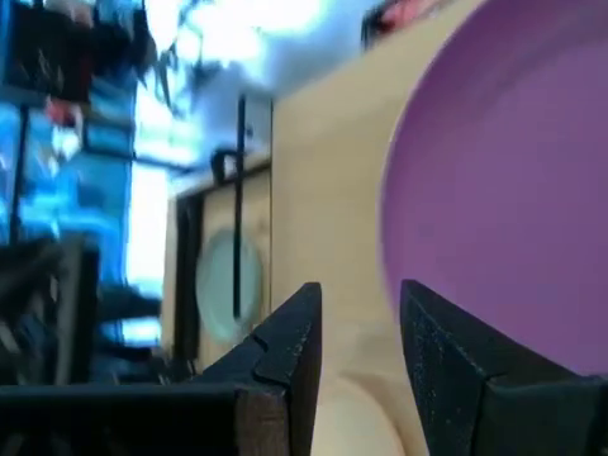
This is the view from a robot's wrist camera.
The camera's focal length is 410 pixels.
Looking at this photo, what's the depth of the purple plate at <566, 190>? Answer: approx. 189 mm
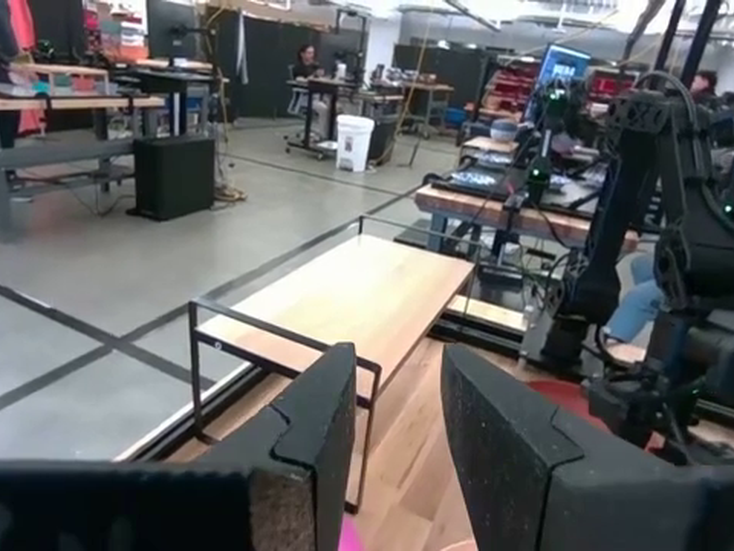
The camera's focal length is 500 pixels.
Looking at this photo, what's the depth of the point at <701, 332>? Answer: approx. 458 mm
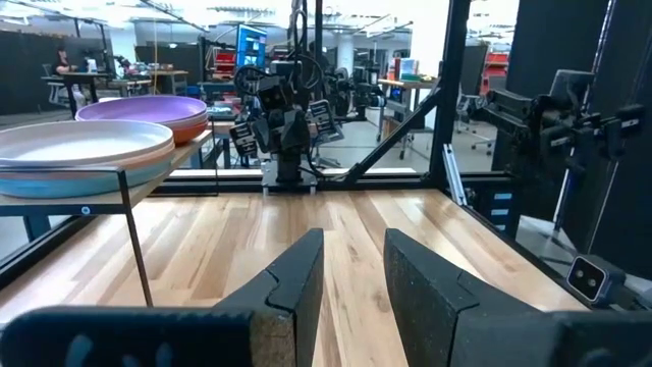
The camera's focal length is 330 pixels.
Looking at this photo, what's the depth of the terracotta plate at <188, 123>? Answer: approx. 524 mm
